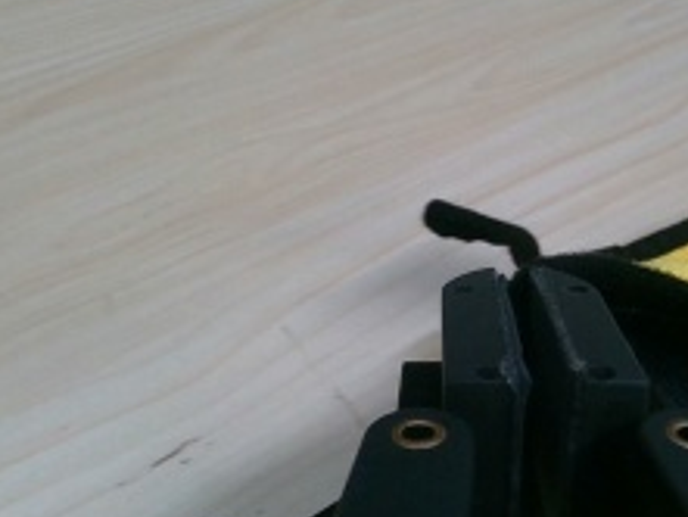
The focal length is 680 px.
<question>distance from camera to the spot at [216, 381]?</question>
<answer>0.195 m</answer>
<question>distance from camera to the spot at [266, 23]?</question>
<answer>0.302 m</answer>
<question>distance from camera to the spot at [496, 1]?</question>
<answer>0.321 m</answer>
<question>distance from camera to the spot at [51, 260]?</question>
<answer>0.221 m</answer>
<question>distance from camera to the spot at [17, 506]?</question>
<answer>0.174 m</answer>
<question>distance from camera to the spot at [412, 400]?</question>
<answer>0.089 m</answer>
